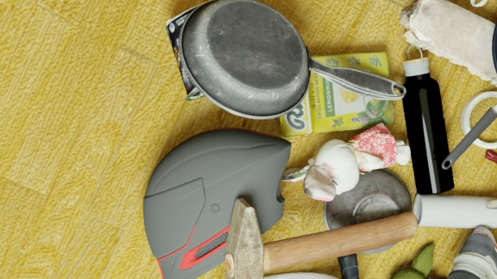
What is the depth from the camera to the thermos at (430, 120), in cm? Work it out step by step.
Edge pixels: (411, 46), (435, 193)
Physical size across the view ≈ 23.5 cm
Size in pixels = √((435 - 411)² + (193 - 46)²) = 149 px
Focal length ≈ 740 px
Depth = focal length × physical size / size in pixels = 740 × 23.5 / 149 = 116.7 cm
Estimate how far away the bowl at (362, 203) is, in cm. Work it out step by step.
Edge pixels: (323, 214), (410, 194)
Physical size across the view ≈ 13.9 cm
Size in pixels = √((410 - 323)² + (214 - 194)²) = 89 px
Depth = focal length × physical size / size in pixels = 740 × 13.9 / 89 = 115.6 cm
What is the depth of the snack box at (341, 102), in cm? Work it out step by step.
Edge pixels: (278, 118), (393, 118)
Physical size across the view ≈ 17.7 cm
Size in pixels = 393 - 278 = 115 px
Depth = focal length × physical size / size in pixels = 740 × 17.7 / 115 = 113.9 cm
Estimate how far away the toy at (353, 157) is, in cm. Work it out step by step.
Edge pixels: (285, 181), (388, 130)
Physical size across the view ≈ 17.4 cm
Size in pixels = √((388 - 285)² + (181 - 130)²) = 115 px
Depth = focal length × physical size / size in pixels = 740 × 17.4 / 115 = 112.0 cm
